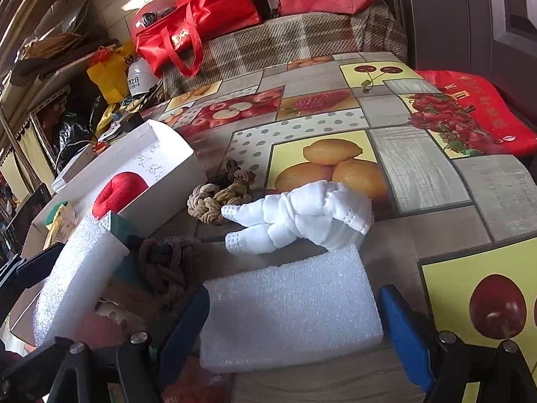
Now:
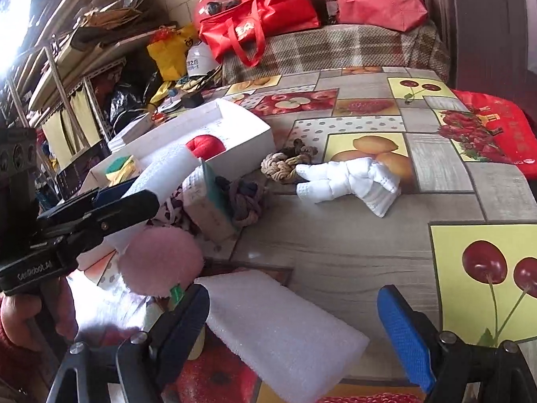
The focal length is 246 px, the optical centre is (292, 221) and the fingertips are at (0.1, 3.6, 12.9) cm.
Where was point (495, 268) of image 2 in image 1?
[512, 312]
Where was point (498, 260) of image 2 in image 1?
[515, 299]
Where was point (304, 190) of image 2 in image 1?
[235, 245]
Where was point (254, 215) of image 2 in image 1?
[176, 287]
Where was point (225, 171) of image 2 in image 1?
[145, 220]
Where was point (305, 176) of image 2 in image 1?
[236, 220]
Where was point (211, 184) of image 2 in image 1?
[121, 250]
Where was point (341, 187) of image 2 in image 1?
[285, 234]
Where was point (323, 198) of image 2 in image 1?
[262, 252]
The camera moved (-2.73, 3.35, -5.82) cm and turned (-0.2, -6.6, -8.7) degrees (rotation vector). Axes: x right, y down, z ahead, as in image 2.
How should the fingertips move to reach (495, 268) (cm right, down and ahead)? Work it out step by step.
Same point in image 1: (512, 312)
Lens distortion: too large to triangulate
Depth by eye ≈ 13.0 cm
Right of the camera ≈ 14.6 cm
Down from the camera ≈ 3.4 cm
Offset = (right, down, depth) - fingertips = (14.6, 3.4, 13.0) - (0.1, 3.6, 12.9) = (14.5, -0.2, 0.1) cm
Between the fingers? no
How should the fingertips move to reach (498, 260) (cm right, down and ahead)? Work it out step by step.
Same point in image 1: (515, 299)
Lens distortion: too large to triangulate
Depth by eye ≈ 13.3 cm
Right of the camera ≈ 15.3 cm
Down from the camera ≈ 2.9 cm
Offset = (right, down, depth) - fingertips = (15.3, 2.9, 13.3) - (0.1, 3.6, 12.9) = (15.2, -0.7, 0.4) cm
Between the fingers? no
